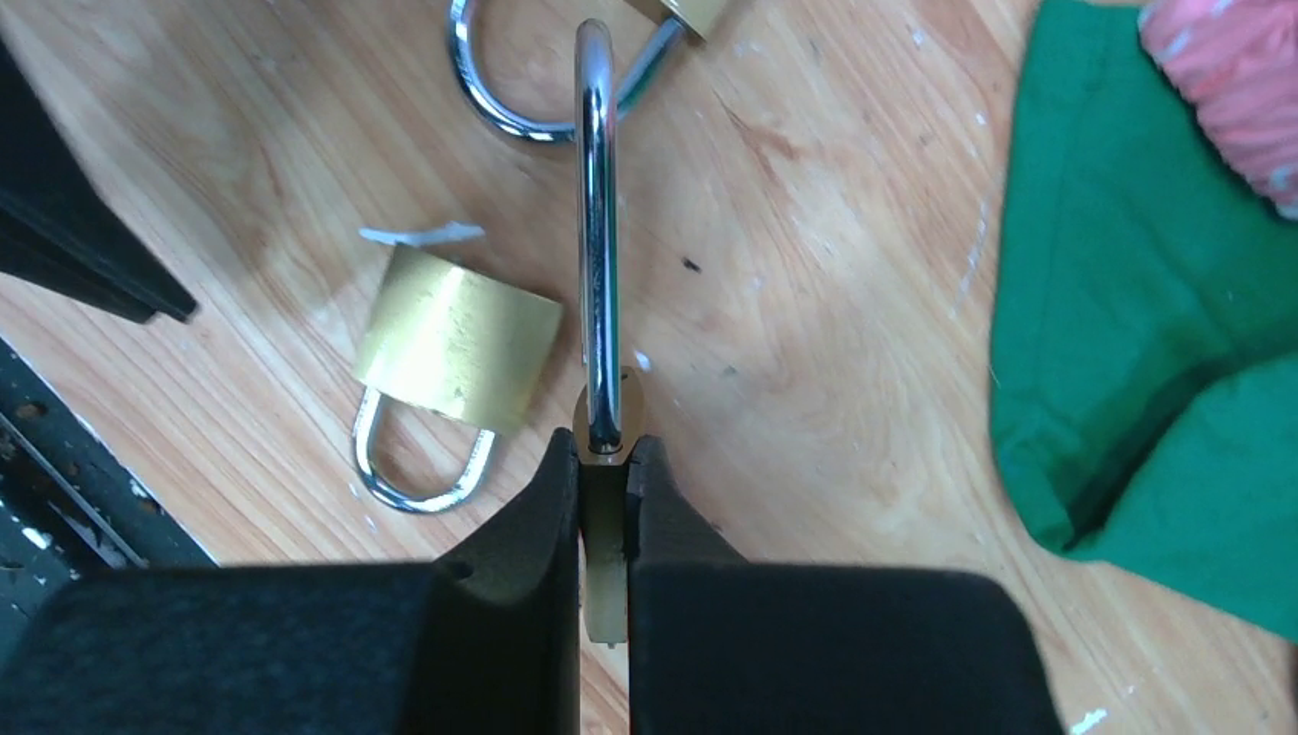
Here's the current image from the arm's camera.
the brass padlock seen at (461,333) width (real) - 1.9 inches
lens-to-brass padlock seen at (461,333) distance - 6.7 inches
